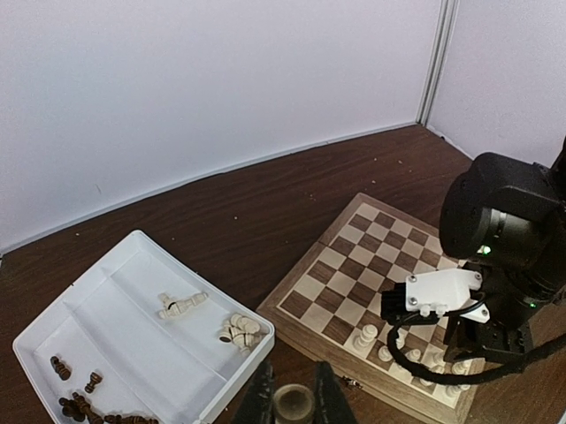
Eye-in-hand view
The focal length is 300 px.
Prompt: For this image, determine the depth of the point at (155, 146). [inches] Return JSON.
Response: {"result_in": 20.2}

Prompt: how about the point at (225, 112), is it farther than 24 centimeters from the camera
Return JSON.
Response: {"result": true}

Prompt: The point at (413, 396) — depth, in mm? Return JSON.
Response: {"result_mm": 274}

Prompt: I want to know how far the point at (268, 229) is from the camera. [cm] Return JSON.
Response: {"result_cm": 48.5}

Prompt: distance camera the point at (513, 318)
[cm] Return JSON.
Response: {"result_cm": 18.8}

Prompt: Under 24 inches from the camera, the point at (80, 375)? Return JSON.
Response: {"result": true}

